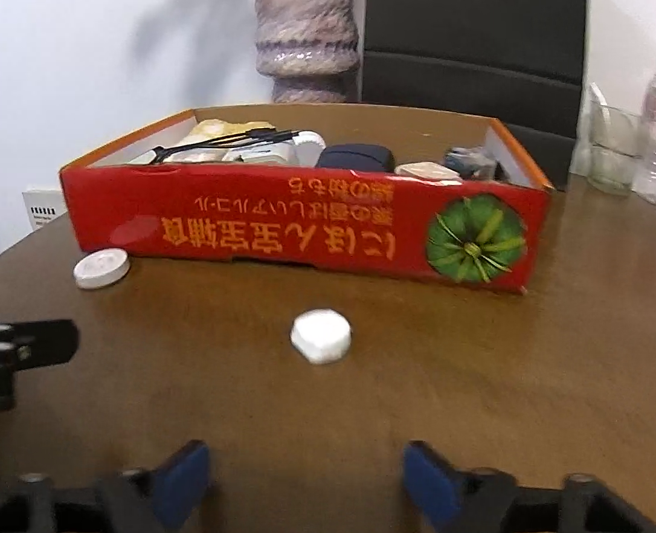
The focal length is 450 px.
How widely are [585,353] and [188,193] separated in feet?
0.827

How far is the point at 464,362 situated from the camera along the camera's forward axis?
0.211m

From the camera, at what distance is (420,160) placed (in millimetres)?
453

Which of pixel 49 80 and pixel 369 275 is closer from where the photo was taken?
pixel 369 275

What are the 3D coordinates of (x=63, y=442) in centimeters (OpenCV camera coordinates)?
(-11.8, 7.4, 16.3)

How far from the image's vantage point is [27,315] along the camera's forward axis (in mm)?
250

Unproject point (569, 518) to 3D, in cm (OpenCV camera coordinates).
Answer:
(4.5, 4.4, 6.4)

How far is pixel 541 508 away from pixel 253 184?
224 mm

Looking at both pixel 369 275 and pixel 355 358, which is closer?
pixel 355 358

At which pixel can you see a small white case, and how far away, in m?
[321,336], 0.213 m

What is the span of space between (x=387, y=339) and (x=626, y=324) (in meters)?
0.162

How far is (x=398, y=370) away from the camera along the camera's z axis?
0.677 feet

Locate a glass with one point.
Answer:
(612, 149)

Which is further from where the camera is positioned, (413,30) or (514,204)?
(413,30)

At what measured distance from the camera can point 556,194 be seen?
17.57 inches

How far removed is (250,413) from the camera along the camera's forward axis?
182 mm

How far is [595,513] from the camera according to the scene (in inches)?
2.80

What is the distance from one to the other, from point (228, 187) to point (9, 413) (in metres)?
0.177

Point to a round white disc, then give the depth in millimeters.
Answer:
[102, 268], 280 millimeters

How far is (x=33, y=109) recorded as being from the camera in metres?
0.894
